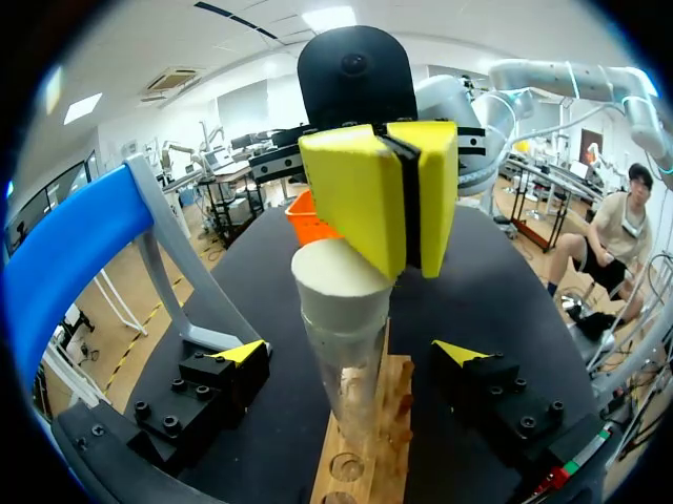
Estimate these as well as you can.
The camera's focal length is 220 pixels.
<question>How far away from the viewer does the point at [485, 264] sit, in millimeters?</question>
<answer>382 millimeters</answer>
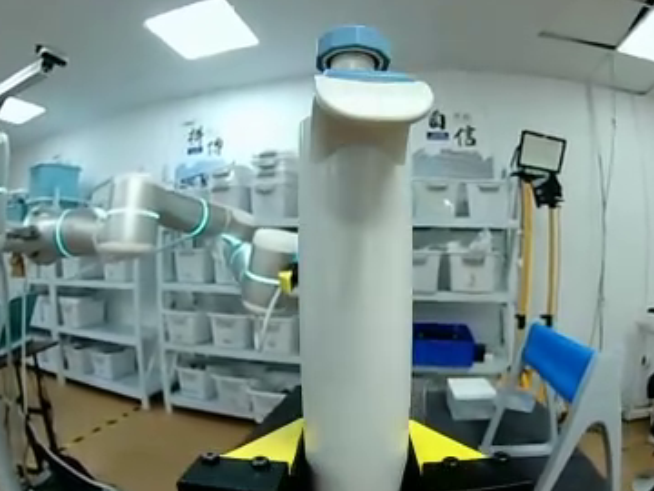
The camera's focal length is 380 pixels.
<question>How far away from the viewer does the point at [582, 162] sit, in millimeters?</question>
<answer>2388 millimeters</answer>
